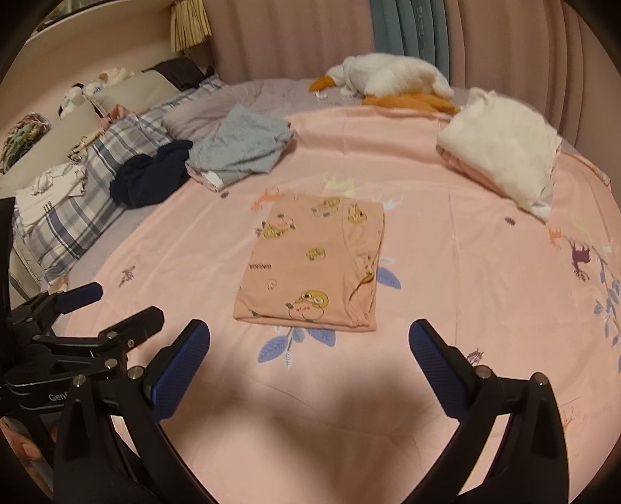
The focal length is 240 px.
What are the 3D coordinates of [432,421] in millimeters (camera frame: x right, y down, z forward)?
(119, 164, 169)

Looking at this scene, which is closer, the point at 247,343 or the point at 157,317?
the point at 157,317

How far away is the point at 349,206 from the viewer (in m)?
0.359

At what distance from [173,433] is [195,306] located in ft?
0.608

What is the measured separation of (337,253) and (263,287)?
0.104 m

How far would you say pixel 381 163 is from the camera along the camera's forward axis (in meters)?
0.495

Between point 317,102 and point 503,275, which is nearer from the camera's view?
point 503,275

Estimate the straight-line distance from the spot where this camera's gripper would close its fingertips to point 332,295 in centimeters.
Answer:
14.4

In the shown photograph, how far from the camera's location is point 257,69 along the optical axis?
1095mm

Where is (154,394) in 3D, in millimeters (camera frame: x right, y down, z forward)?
(-52, 47, 56)

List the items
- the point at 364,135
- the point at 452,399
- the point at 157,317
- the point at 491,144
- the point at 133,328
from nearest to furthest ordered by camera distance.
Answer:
the point at 452,399
the point at 133,328
the point at 157,317
the point at 491,144
the point at 364,135

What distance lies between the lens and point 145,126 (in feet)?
2.261

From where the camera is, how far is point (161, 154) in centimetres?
53.8

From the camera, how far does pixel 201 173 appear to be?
1.842ft

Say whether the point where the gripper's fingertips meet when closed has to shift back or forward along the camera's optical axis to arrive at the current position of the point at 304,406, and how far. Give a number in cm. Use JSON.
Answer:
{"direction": "forward", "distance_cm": 7.5}

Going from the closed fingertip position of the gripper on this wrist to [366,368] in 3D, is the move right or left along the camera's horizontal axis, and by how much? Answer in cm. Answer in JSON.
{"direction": "right", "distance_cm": 5.6}

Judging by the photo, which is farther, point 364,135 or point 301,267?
point 364,135

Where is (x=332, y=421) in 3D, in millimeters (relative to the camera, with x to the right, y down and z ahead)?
(20, 163, 190)

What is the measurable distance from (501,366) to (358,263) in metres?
0.220

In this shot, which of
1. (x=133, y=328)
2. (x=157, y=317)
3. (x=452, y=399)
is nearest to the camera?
(x=452, y=399)

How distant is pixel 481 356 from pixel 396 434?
126 millimetres

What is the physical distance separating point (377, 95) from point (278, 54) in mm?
877

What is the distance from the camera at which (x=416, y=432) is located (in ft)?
0.542

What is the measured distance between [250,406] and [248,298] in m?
0.137

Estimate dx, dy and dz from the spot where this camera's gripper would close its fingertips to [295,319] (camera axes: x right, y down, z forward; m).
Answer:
(-0.019, 0.037, 0.133)

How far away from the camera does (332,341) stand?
250 millimetres

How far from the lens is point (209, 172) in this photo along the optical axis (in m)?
0.531
